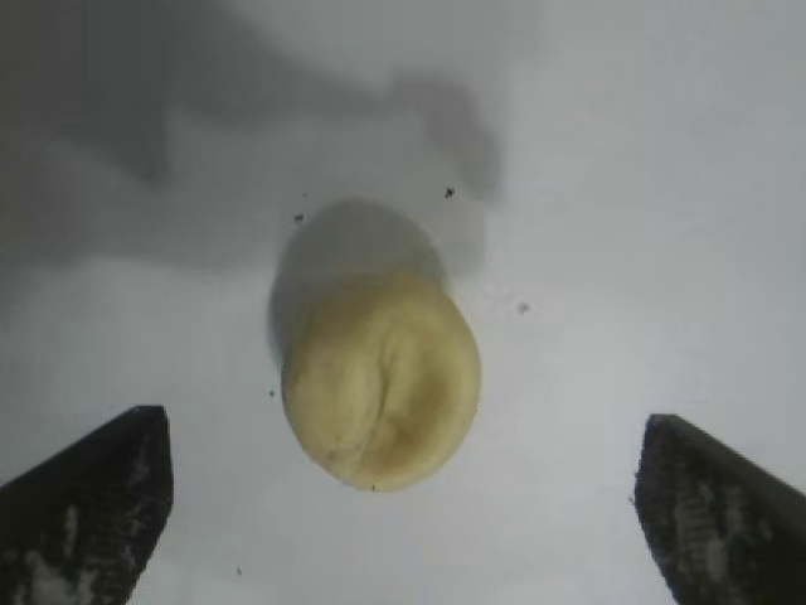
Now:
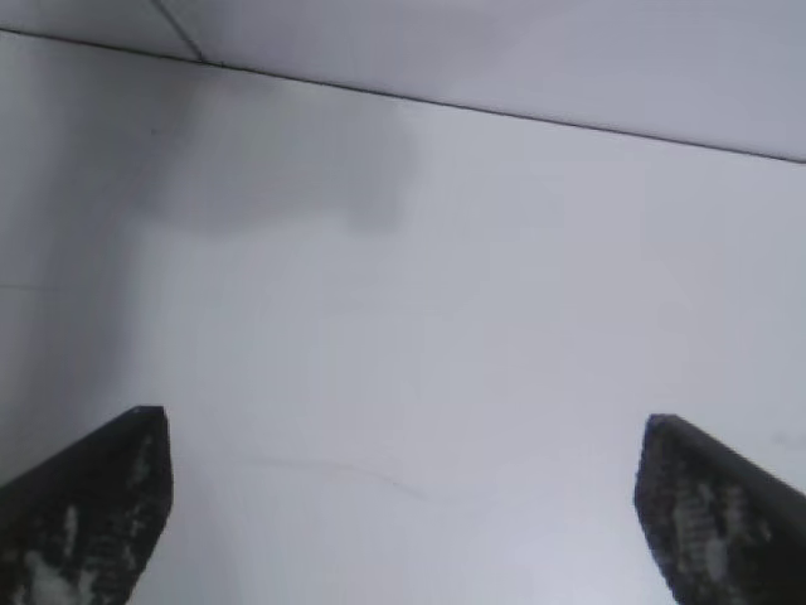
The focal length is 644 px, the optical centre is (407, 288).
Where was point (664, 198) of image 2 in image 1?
out of view
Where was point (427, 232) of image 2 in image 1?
out of view
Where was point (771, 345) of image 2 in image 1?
out of view
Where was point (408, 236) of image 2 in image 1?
out of view
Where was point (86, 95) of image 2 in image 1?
out of view
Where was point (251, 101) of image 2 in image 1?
out of view
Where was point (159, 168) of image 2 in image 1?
out of view
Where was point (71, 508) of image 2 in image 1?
on the gripper
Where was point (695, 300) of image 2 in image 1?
out of view
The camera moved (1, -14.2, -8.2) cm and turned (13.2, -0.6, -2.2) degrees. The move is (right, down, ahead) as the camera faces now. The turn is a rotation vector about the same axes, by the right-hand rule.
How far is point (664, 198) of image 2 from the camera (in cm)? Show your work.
Same point in image 1: out of view, so can't triangulate
Depth ≈ 30.1 cm
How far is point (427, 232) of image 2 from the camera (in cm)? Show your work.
Same point in image 1: out of view, so can't triangulate
Depth ≈ 30.0 cm
